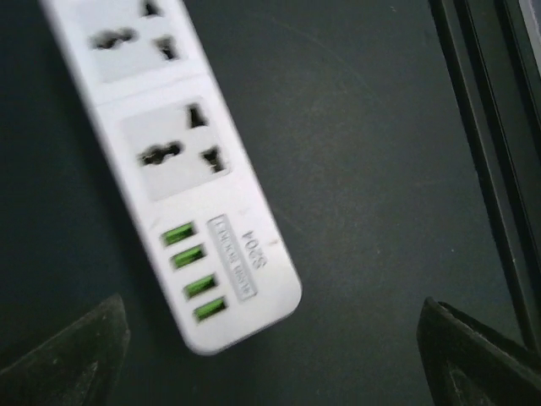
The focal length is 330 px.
Q: How much distance separates the camera from the power strip located at (182,169) (centimeters)?
A: 13.0
Q: What distance separates point (515,225) from the camera (centimeters)?
A: 19.8
Q: does point (272,358) exceed 30 centimetres in distance from the camera
Reply YES or NO.
A: NO.
Q: Find how much deeper point (329,85) is than point (32,96) in this image. In centimeters, please.
A: 3.2
Q: i need the depth for point (210,384)
In centimeters, please.
A: 15.3
